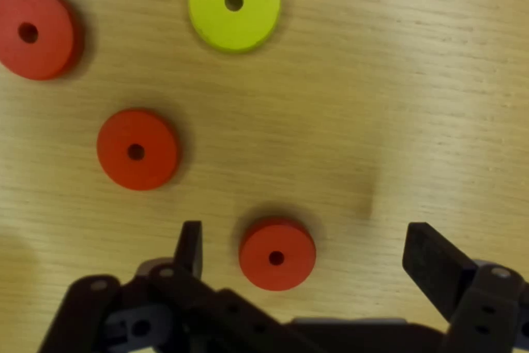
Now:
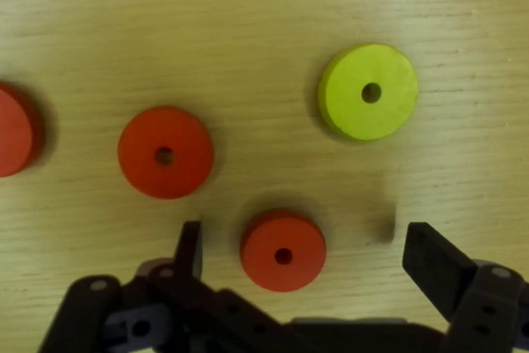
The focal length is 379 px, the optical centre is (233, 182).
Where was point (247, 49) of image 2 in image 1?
out of view
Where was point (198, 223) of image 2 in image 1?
on the gripper
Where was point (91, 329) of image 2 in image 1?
on the gripper
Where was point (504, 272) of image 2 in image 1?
on the gripper
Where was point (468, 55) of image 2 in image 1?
out of view
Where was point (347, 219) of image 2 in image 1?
[210, 134]
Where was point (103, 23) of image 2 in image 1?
out of view
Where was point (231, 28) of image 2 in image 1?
out of view
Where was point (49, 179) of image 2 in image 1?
out of view
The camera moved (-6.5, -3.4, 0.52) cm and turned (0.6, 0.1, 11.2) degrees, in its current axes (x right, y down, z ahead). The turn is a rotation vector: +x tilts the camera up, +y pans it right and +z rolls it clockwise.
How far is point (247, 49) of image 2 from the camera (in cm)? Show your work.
Match in image 1: out of view, so can't triangulate
Estimated depth: about 14.6 cm
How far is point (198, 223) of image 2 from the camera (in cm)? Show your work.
Match in image 1: it moves with the camera, so can't triangulate
Estimated depth: about 15.0 cm
